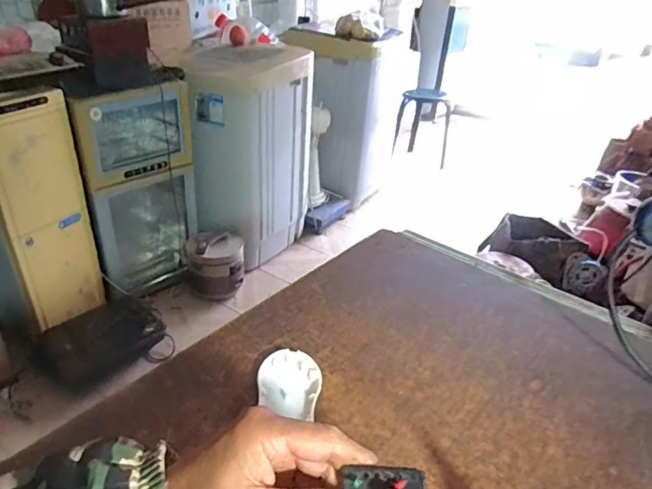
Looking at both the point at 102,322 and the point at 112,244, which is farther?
the point at 112,244

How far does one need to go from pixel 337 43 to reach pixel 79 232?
1.483 meters

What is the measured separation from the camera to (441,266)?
2.245ft

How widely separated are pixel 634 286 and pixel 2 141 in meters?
2.108

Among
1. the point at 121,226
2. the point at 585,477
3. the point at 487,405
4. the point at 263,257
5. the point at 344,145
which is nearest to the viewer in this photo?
the point at 585,477

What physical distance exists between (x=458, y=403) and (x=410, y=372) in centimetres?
5.3

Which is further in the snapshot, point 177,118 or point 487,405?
point 177,118

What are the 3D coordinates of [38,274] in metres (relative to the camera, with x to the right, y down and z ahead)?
(-0.912, 0.091, 1.379)

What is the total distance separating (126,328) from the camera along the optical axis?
4.829 feet

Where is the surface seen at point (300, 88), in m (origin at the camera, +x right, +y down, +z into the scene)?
(-0.120, -0.610, 1.969)

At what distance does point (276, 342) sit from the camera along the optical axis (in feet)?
1.693

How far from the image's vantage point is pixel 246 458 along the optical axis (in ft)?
0.847

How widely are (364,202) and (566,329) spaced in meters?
2.253

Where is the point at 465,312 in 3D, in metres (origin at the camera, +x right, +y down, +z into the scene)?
(0.158, 0.083, 0.600)

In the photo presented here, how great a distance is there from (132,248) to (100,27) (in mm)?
908

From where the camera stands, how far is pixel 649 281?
189.6 centimetres

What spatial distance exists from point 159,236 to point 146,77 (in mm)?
774

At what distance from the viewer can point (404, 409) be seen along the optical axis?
461 millimetres

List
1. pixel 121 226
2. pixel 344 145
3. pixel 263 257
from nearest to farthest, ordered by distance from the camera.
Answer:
pixel 121 226
pixel 263 257
pixel 344 145

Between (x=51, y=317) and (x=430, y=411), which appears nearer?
(x=430, y=411)

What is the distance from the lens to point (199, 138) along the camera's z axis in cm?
175.9

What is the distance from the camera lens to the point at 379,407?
1.510ft

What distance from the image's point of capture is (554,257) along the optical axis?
2.146m
